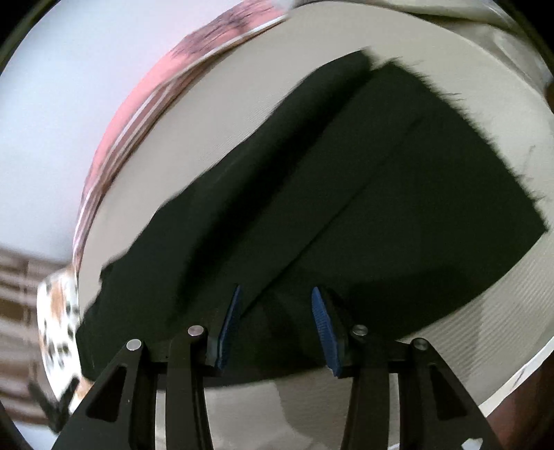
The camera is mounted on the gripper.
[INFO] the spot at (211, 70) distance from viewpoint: 327mm
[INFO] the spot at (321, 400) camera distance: 122mm
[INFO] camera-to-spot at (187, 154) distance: 282mm
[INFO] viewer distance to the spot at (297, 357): 141mm
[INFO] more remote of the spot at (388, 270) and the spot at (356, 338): the spot at (388, 270)
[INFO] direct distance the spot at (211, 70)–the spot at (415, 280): 480mm
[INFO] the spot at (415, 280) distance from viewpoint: 116mm
